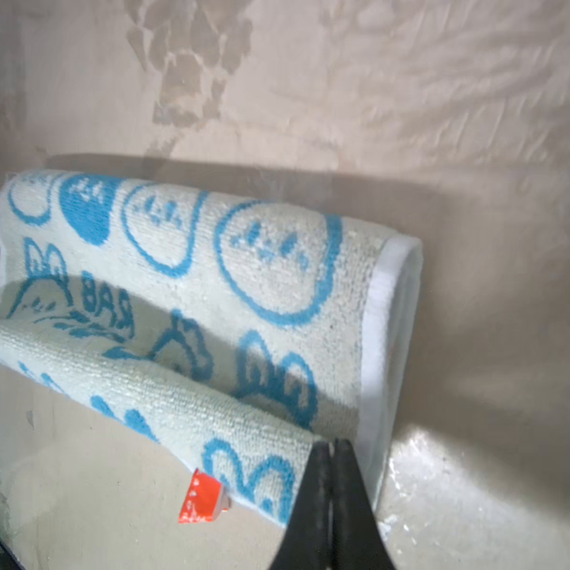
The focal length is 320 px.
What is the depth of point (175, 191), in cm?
13.5
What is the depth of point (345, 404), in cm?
10.7
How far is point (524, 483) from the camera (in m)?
0.095
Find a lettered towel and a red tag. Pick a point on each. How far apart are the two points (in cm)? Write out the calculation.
Lettered towel: pixel (214, 315), depth: about 13.1 cm
Red tag: pixel (208, 501), depth: about 13.8 cm
Gap in the image plane: about 7.6 cm
Depth gap = 13.8 - 13.1 = 0.7 cm
Distance = sqrt(gap in the image plane^2 + depth gap^2) = sqrt(7.6^2 + 0.7^2) = 7.6 cm
